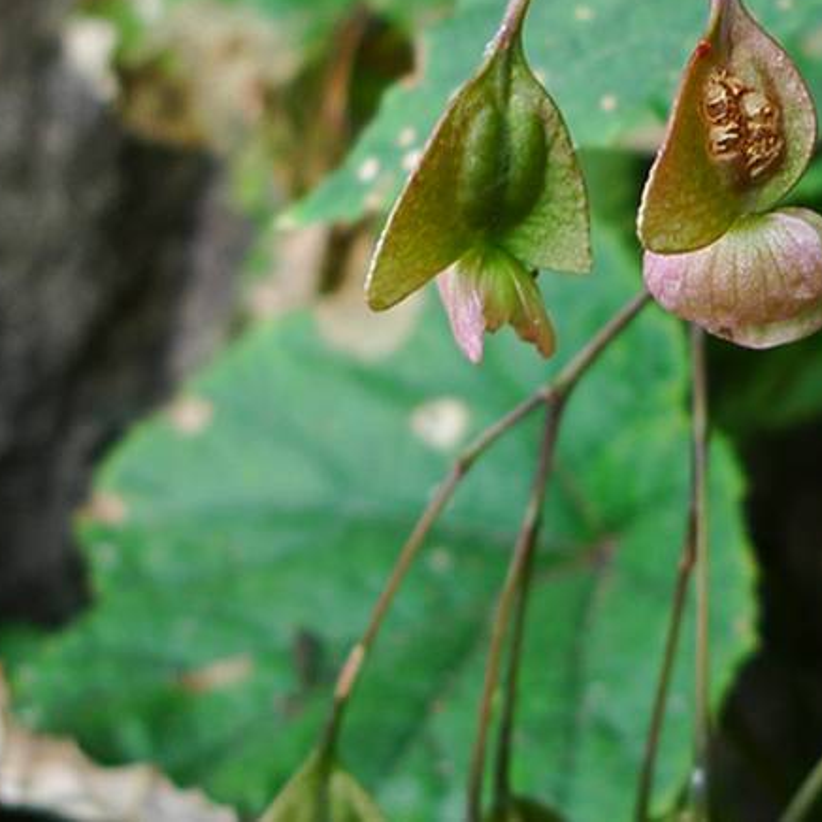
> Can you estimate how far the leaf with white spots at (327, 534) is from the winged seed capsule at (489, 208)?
about 113 mm
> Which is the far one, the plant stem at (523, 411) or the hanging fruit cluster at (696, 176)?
the plant stem
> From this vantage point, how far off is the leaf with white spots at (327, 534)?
about 258 mm
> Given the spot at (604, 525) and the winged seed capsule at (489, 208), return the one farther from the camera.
the spot at (604, 525)
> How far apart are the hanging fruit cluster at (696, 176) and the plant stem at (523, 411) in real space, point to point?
about 44 mm
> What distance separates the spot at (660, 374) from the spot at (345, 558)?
about 38 mm
